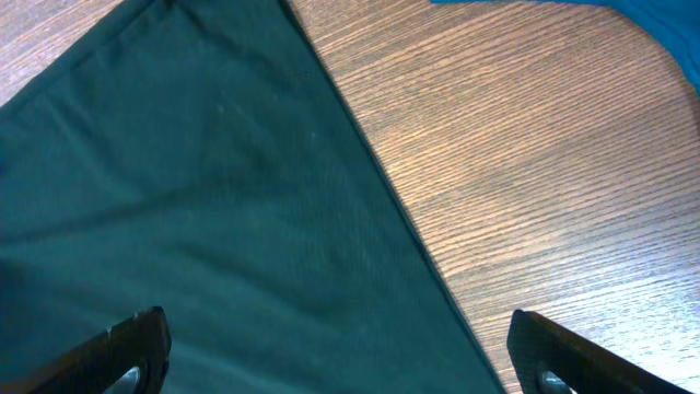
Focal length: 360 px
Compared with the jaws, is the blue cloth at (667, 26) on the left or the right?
Right
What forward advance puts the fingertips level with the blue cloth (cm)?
13.1 centimeters
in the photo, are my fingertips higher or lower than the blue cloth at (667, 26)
Lower
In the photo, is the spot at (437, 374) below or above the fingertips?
Below
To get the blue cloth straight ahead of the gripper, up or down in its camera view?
Up
